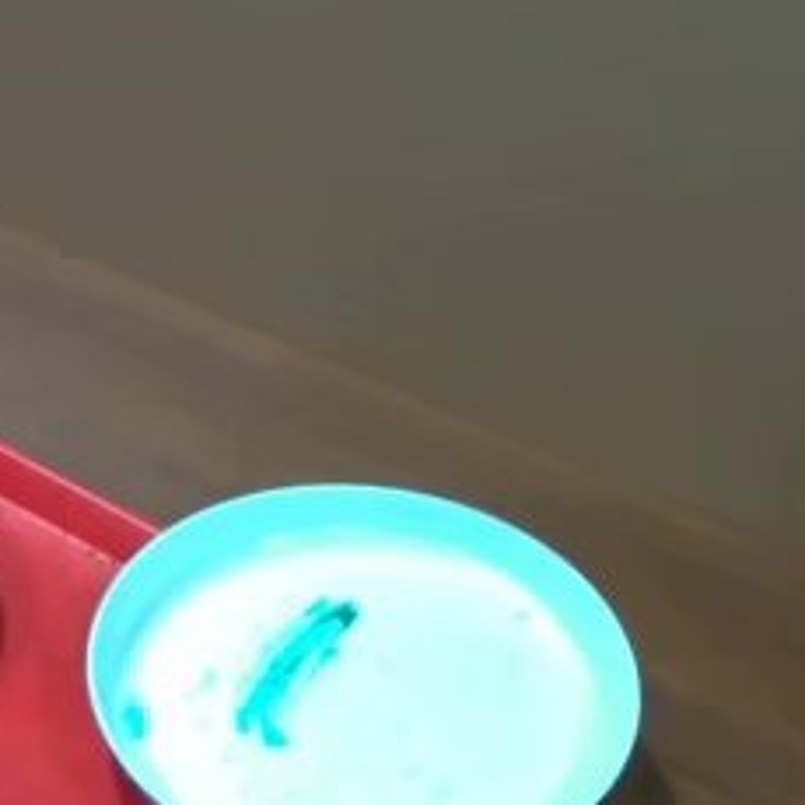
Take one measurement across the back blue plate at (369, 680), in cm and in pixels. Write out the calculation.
True span ≈ 18.2 cm
Edge pixels: (92, 687), (638, 687)
Apparent span = 638 - 92 = 546 px
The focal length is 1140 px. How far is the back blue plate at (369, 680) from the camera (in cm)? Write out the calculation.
Distance from the camera = focal length * true span / apparent span = 1140 * 18.2 / 546 = 38.0 cm
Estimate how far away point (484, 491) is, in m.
0.598
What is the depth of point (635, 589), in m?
0.546
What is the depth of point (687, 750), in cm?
44.0
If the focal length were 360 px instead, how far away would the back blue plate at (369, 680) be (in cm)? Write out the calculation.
Distance from the camera = focal length * true span / apparent span = 360 * 18.2 / 546 = 12.0 cm
